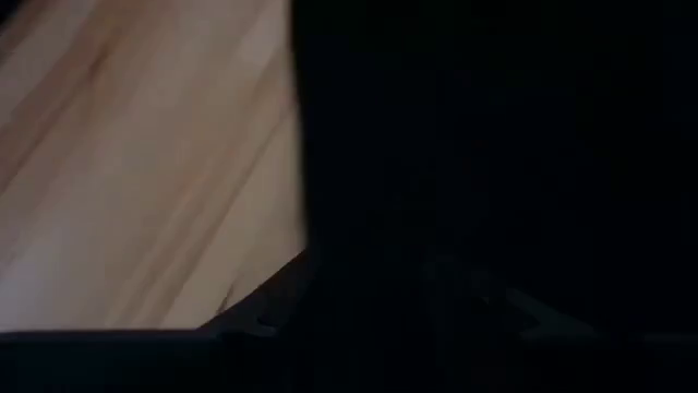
Please tell me the depth of the spot at column 477, row 283 as seen from the camera.
approx. 7.8 centimeters
Could you estimate how far the spot at column 153, row 301 is from the camera?
approx. 16.0 centimeters
What distance separates the spot at column 220, row 246 from the camera?
approx. 16.6 centimeters
For this image, determine the depth of the spot at column 255, row 185.
approx. 17.3 centimeters
Tell me how far into the scene the spot at column 189, row 221 sits, measured from the camera.
approx. 16.9 centimeters
